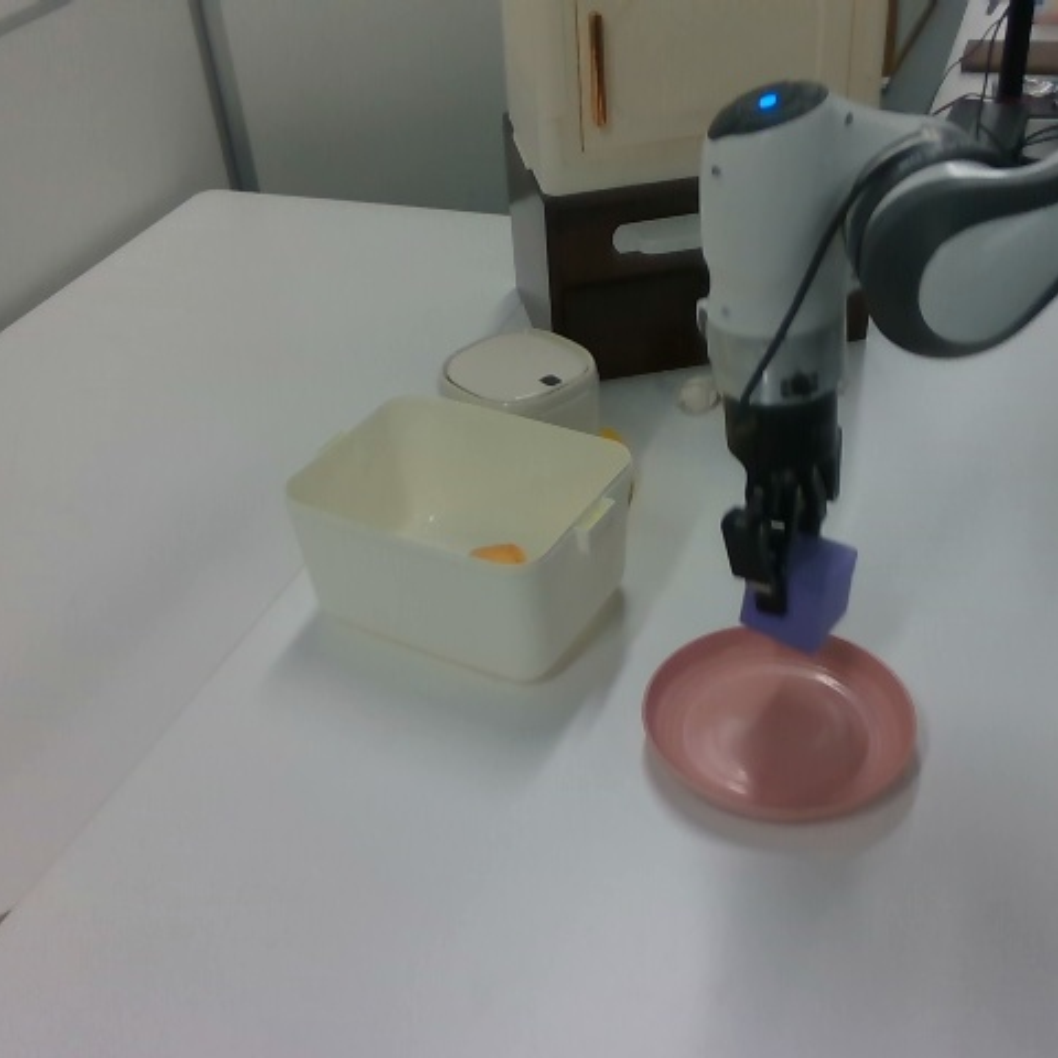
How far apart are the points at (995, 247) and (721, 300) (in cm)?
18.0
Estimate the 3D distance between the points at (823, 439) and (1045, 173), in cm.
23.0
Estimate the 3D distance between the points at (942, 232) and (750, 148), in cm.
12.3
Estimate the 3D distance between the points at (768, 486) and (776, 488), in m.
0.010
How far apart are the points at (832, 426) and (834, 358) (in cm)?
5.6
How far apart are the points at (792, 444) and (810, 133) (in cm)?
20.2
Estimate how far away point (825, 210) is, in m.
0.783
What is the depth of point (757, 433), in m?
0.872
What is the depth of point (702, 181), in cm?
80.0
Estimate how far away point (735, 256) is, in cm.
79.8
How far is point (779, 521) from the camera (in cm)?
92.0
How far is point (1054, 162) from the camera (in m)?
0.710
